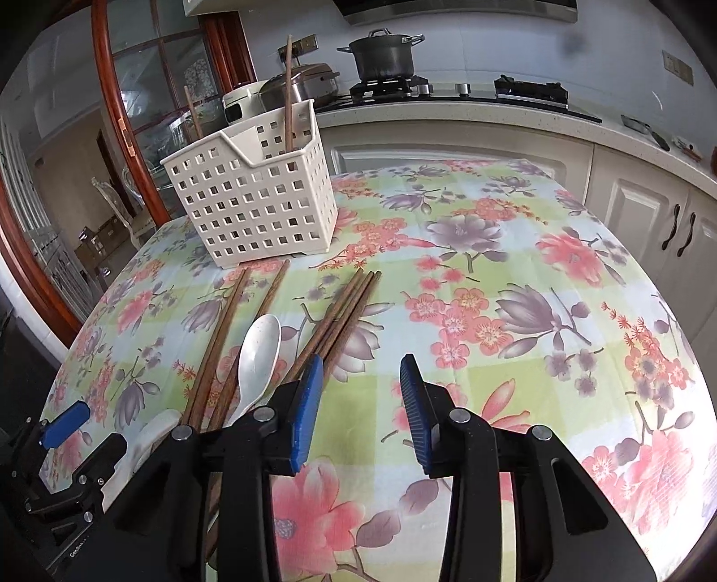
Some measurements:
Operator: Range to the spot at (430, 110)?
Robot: 0.49 meters
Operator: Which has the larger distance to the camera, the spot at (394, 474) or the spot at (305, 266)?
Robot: the spot at (305, 266)
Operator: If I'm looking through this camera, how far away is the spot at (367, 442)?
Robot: 0.14 meters
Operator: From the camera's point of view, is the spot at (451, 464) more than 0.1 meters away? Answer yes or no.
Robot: no
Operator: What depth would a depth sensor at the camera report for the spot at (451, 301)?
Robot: 0.20 meters
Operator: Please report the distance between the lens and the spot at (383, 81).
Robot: 0.67 meters
